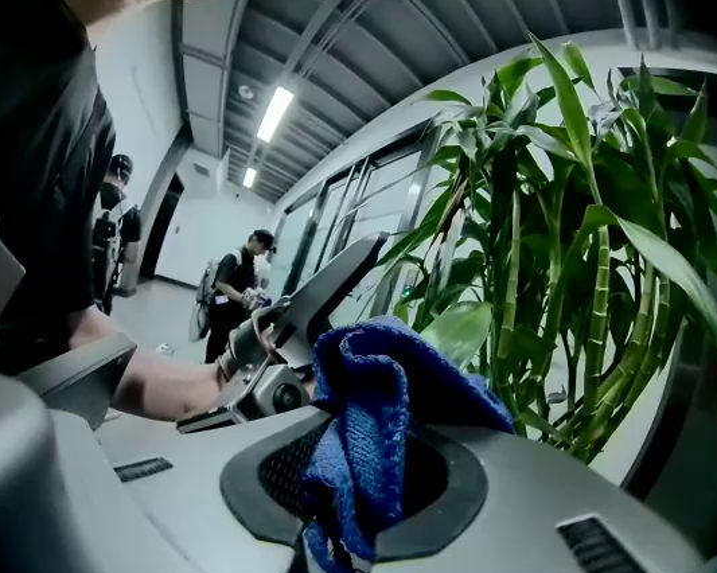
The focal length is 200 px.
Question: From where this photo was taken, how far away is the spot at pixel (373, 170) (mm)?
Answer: 1908

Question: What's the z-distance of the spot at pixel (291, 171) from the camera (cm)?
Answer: 419.7

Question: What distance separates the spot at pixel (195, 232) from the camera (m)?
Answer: 4.942

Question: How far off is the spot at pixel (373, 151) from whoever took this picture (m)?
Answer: 1.806

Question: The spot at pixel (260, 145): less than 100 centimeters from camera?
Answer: no

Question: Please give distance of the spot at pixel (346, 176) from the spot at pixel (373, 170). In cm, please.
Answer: 63.3

